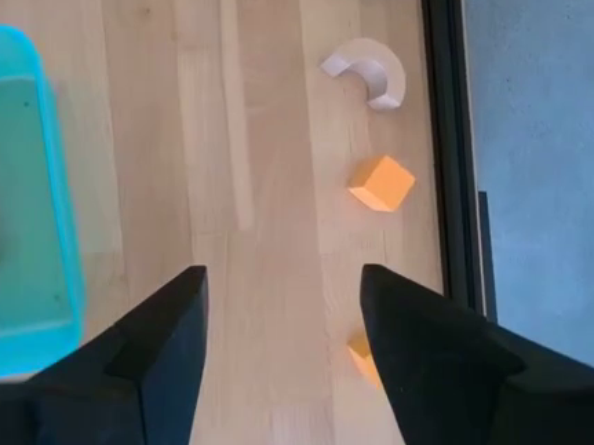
<question>the depth at the pale arch block located at 371,73?
[A] 332 millimeters
[B] 174 millimeters
[C] 634 millimeters</question>
<answer>A</answer>
<question>Tell me how far into the scene the surface at 57,320 sits, measured from the camera.
[A] 143 millimeters
[B] 414 millimeters
[C] 203 millimeters
[D] 290 millimeters</question>
<answer>D</answer>
<question>Which has the larger depth value, the surface at 357,28 or the surface at 385,380?
[A] the surface at 357,28
[B] the surface at 385,380</question>
<answer>A</answer>
<question>distance from camera to the surface at 146,86?
[A] 300 millimeters
[B] 629 millimeters</question>
<answer>A</answer>
<question>How distant is the surface at 146,86 from the orange block located at 382,183?
[A] 421 millimeters
[B] 274 millimeters
[C] 179 millimeters</question>
<answer>C</answer>
<question>What's the range from the camera to the orange block located at 382,183?
[A] 323 millimeters
[B] 674 millimeters
[C] 155 millimeters
[D] 1406 millimeters</question>
<answer>A</answer>
